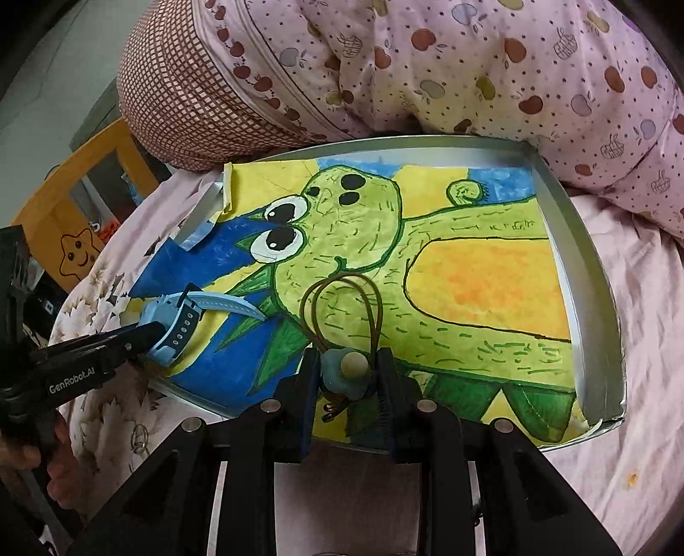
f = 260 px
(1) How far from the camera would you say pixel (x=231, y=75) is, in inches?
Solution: 7.1 inches
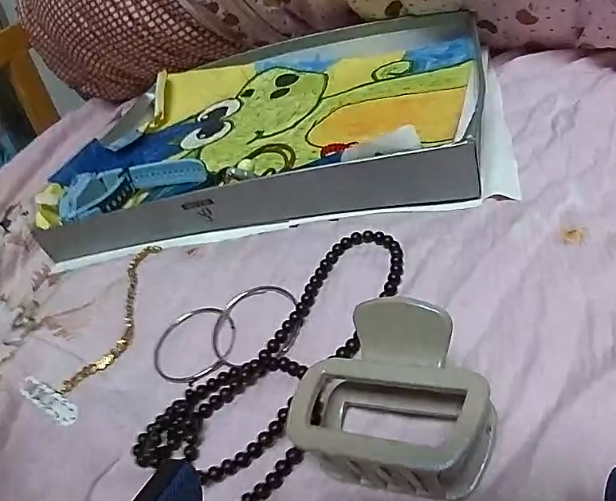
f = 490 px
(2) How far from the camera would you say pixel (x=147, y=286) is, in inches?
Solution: 11.4 inches
